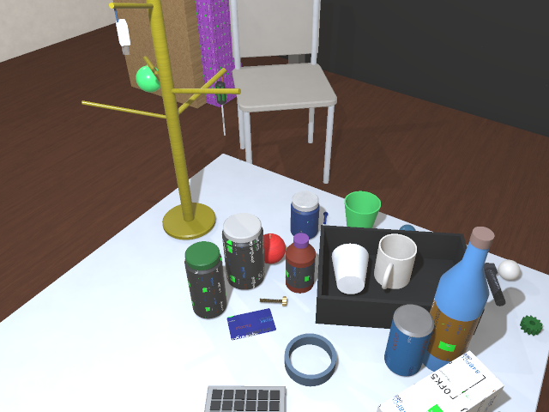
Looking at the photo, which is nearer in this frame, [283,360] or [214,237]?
[283,360]

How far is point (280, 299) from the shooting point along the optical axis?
0.96 m

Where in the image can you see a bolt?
[494, 283]

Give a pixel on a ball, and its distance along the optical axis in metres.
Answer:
(147, 80), 1.049 metres

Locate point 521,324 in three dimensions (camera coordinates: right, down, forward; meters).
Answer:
(0.474, 0.228, 0.910)

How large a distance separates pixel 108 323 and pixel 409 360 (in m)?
0.56

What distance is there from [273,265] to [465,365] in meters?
0.43

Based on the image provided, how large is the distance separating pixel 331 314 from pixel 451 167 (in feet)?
6.09

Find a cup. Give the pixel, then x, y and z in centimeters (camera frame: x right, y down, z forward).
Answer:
(364,206), at (21.1, 0.1, 113.1)

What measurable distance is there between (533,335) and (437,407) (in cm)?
30.8

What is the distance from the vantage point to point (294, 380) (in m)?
0.83

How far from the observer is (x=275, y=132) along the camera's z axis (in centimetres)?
280.1

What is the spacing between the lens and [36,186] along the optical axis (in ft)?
7.96

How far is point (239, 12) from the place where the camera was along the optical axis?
2.22 m

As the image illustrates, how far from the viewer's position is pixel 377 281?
100.1cm

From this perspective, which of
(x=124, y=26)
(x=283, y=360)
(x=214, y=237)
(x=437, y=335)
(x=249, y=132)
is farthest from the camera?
(x=249, y=132)

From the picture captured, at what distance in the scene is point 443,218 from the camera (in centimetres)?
220.6

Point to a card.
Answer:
[250,324]

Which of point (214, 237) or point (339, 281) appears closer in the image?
point (339, 281)

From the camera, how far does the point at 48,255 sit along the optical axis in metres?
2.06

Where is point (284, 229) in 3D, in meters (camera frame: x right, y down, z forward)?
(0.024, 0.055, 1.133)
